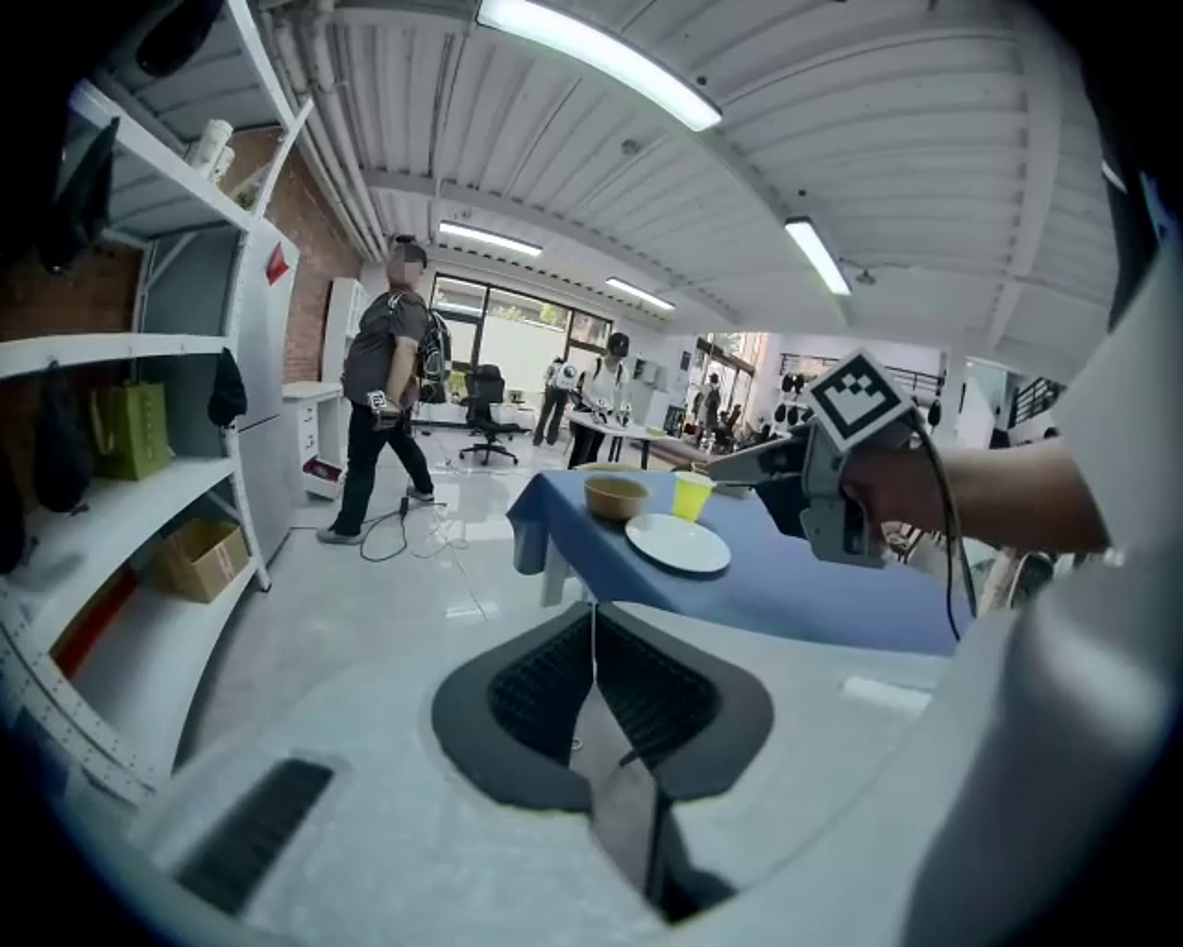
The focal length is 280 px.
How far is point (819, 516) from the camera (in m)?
0.191
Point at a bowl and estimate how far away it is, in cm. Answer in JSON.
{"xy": [614, 498], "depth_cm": 41.9}
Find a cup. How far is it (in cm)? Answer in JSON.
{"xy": [692, 489], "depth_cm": 47.1}
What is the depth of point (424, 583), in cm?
120.3
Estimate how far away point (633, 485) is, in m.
0.485
